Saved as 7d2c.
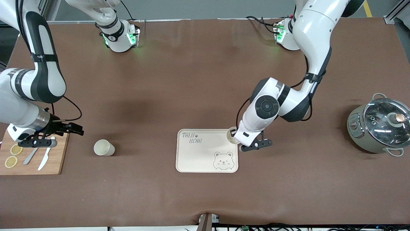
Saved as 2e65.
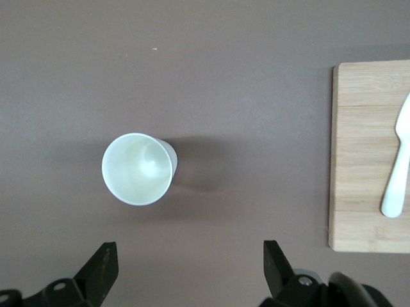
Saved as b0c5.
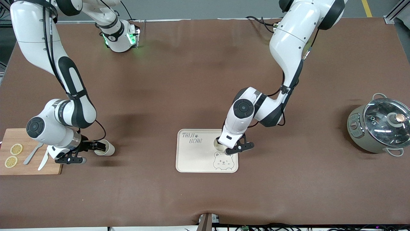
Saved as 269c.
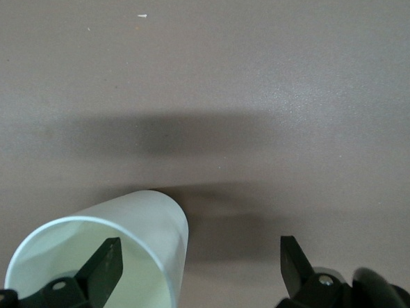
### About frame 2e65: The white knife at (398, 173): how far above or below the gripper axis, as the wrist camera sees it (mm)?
21 millimetres up.

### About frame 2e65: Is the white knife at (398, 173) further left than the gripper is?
No.

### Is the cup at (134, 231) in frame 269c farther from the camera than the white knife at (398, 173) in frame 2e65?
No.

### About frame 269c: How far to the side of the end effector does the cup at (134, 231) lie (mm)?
25 millimetres left.

